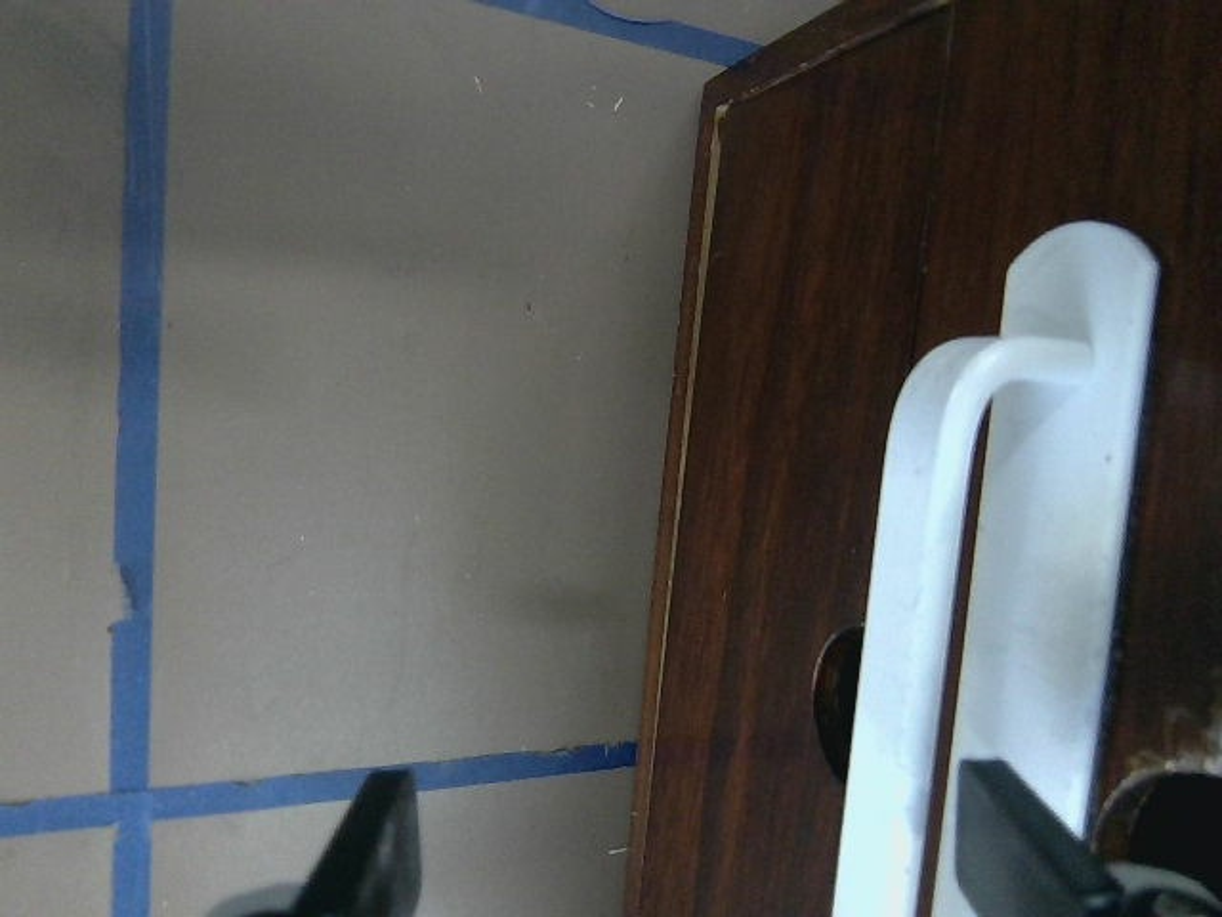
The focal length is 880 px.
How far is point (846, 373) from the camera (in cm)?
22.1
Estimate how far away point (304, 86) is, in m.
0.247
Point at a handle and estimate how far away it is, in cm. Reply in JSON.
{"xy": [1062, 373], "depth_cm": 14.8}
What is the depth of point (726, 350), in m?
0.273
